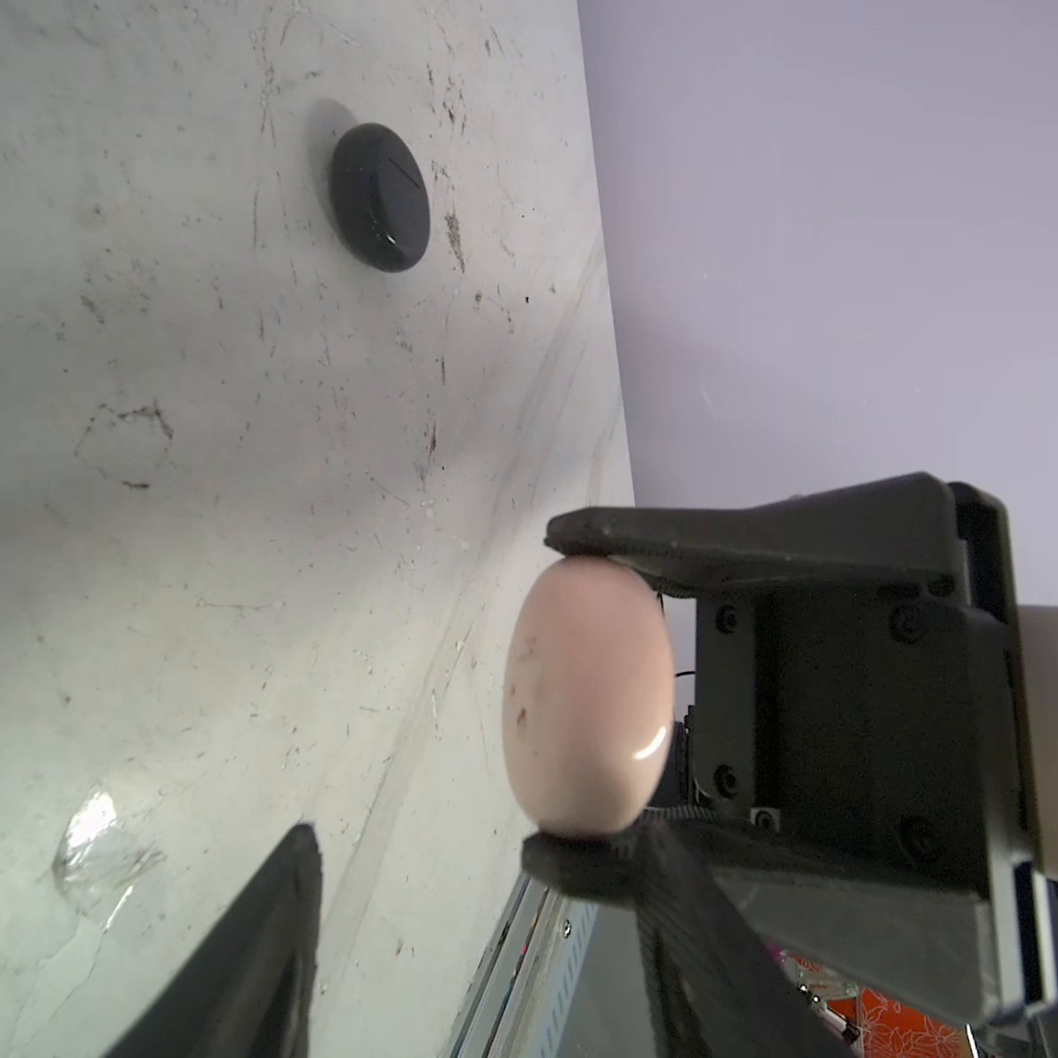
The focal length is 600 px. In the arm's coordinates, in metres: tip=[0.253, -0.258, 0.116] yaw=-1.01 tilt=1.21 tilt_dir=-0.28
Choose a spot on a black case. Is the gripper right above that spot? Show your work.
Black case: at (381, 196)
Spot straight below the gripper: (106, 794)
Offset right in the image ≈ 0.062 m
Offset up in the image ≈ 0.185 m
Image right, in the arm's axes = (cos(yaw), sin(yaw)) = (cos(-1.01), sin(-1.01)) = (0.532, -0.847)
Image up, in the arm's axes = (-sin(yaw), cos(yaw)) = (0.847, 0.532)
Move = offset right * image right + offset up * image up = 0.062 * (0.532, -0.847) + 0.185 * (0.847, 0.532) = (0.190, 0.046) m
New position = tip + move = (0.253, -0.258) + (0.190, 0.046) = (0.443, -0.212) m
Distance to move = sqrt(0.190^2 + 0.046^2) = 0.195 m
Lined up (within 0.02 m)? 0.195 >= 0.02, so no
